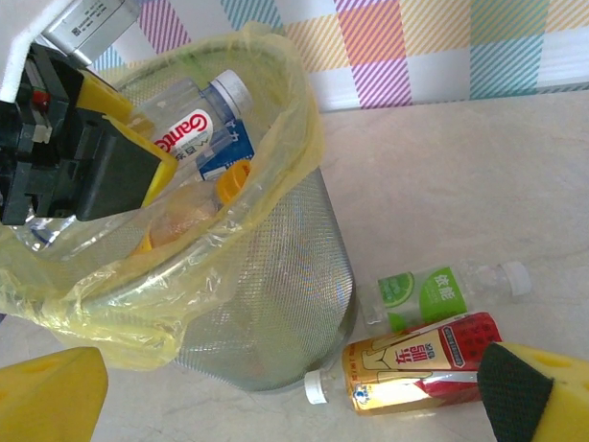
Q: So is the spot at pixel (491, 177) further from the camera than 20 cm, would you say? True or false?
A: True
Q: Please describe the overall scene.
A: A silver mesh bin with a translucent yellow liner stands on a pale surface and contains plastic bottles and other items. Two more bottles lie beside it, and a checked, multicoloured pattern is visible behind. Black and yellow gripper parts appear at the edges of the view.
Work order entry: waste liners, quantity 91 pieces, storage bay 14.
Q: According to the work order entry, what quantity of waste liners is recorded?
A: 91 pieces
Q: Can you tell how far the spot at pixel (57, 235) is from the camera (cm)?
A: 30.8
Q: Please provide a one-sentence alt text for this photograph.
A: A robotic gripper is positioned near a lined mesh bin holding discarded bottles, with further bottles lying on the surface beside it.
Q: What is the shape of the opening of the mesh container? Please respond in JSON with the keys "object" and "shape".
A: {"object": "mesh container opening", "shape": "round"}
Q: If I'm looking through this camera, how far away is the point @ (463, 183) (cm)?
A: 49.5
